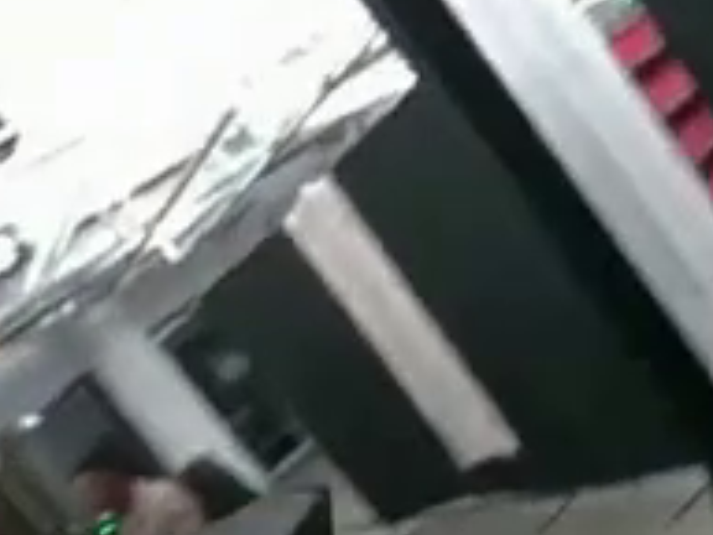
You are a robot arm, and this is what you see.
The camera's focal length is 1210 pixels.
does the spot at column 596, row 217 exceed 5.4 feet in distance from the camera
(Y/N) N
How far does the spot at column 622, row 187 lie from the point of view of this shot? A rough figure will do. 15 feet
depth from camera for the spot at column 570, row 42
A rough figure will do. 14 feet
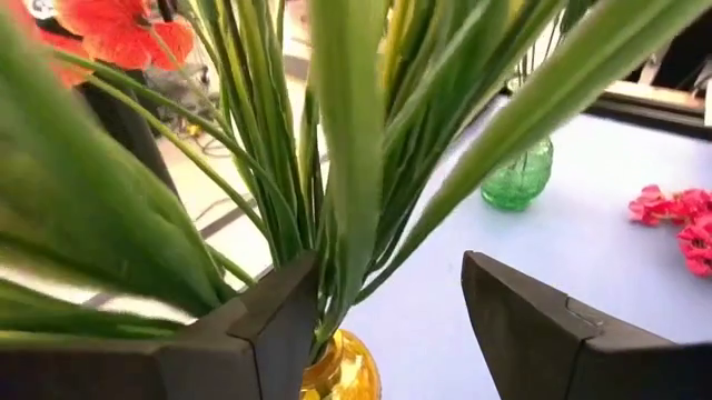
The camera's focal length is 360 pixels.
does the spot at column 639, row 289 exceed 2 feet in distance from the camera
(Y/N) N
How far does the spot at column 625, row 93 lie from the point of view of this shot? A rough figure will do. 2 feet
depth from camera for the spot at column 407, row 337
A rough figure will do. 1 foot
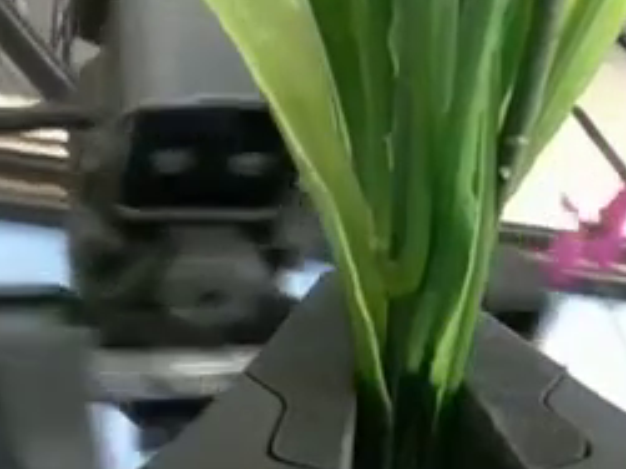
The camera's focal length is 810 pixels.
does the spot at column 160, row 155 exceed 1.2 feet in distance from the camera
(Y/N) N
